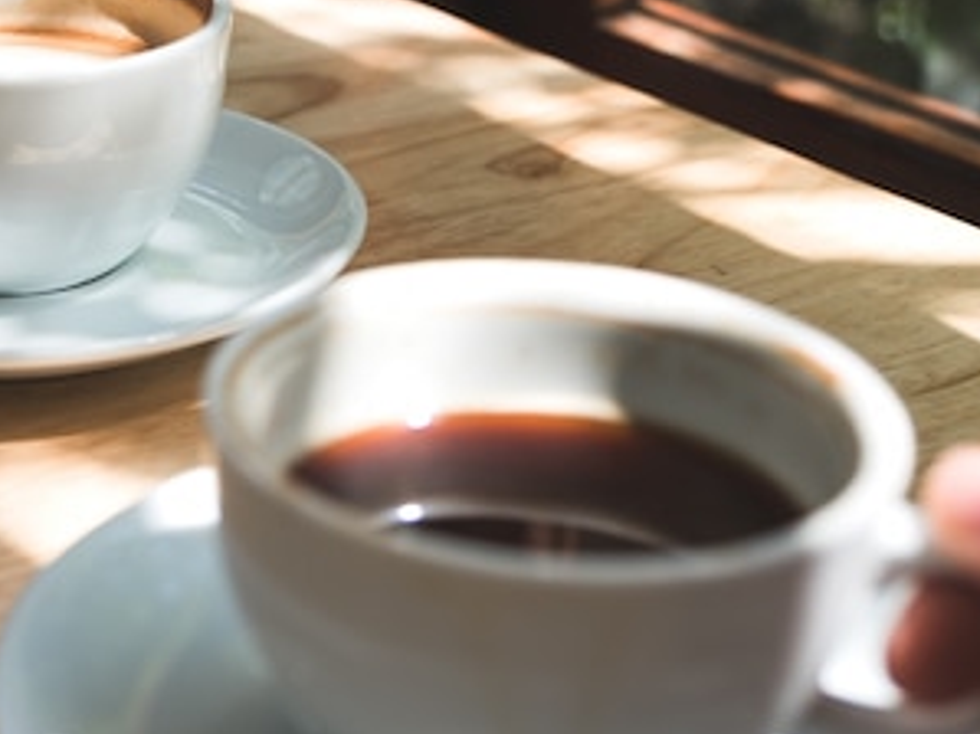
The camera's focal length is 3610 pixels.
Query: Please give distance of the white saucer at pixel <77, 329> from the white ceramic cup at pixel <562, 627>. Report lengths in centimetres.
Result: about 21.1 cm
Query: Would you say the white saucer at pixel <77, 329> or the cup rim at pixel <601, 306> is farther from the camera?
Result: the white saucer
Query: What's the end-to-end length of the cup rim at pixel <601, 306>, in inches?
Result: about 4.2 in
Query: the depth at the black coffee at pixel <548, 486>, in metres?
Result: about 0.550 m
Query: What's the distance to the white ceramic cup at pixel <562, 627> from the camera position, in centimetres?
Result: about 49.4 cm
